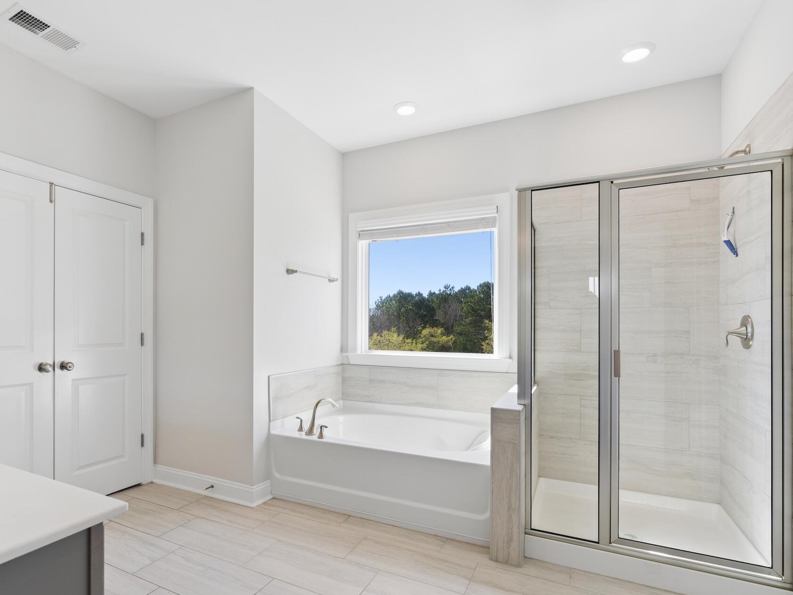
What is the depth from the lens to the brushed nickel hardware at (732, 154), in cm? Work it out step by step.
Edges: (715, 167), (751, 147)
Actual size parallel to the image plane ≈ 21.3 cm
Apparent size = sqrt((751 - 715)^2 + (167 - 147)^2) = 41 px
Focal length ≈ 430 px
Distance = focal length * actual size / apparent size = 430 * 21.3 / 41 = 223.4 cm
